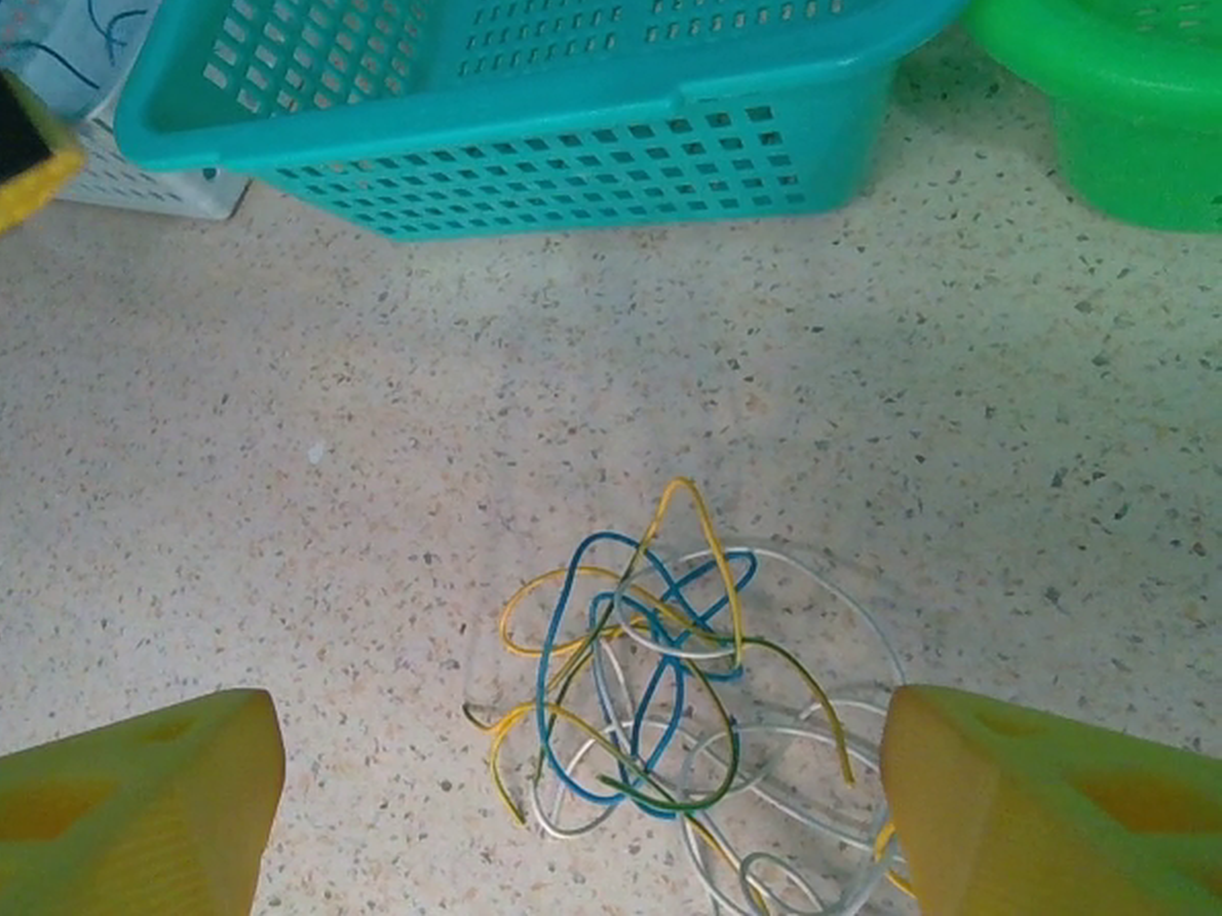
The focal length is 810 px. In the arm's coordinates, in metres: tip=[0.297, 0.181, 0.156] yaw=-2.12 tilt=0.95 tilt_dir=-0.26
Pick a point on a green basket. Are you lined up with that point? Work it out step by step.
Green basket: pixel (1132, 64)
Spot straight below the gripper: (778, 772)
Gap right in the picture ≈ 0.094 m
Gap up in the picture ≈ 0.114 m
Picture right, in the arm's axes = (cos(yaw), sin(yaw)) = (cos(-2.12), sin(-2.12)) = (-0.522, -0.853)
Picture up, in the arm's axes = (-sin(yaw), cos(yaw)) = (0.853, -0.522)
Move = gap right × picture right + gap up × picture up = 0.094 × (-0.522, -0.853) + 0.114 × (0.853, -0.522) = (0.048, -0.140) m
Target = tip + move = (0.297, 0.181) + (0.048, -0.140) = (0.345, 0.041) m
Distance to move = √(0.048² + (-0.140)²) = 0.148 m
Lined up (within 0.02 m)? 0.148 ≥ 0.02, so no
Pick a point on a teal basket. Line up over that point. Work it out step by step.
Teal basket: pixel (498, 54)
Spot straight below the gripper: (778, 772)
Gap right in the picture ≈ -0.087 m
Gap up in the picture ≈ 0.293 m
Picture right, in the arm's axes = (cos(yaw), sin(yaw)) = (cos(-2.12), sin(-2.12)) = (-0.522, -0.853)
Picture up, in the arm's axes = (-sin(yaw), cos(yaw)) = (0.853, -0.522)
Move = gap right × picture right + gap up × picture up = -0.087 × (-0.522, -0.853) + 0.293 × (0.853, -0.522) = (0.295, -0.079) m
Target = tip + move = (0.297, 0.181) + (0.295, -0.079) = (0.592, 0.102) m
Distance to move = √(0.295² + (-0.079)²) = 0.305 m
Lined up before the move (within 0.02 m)? 0.305 ≥ 0.02, so no
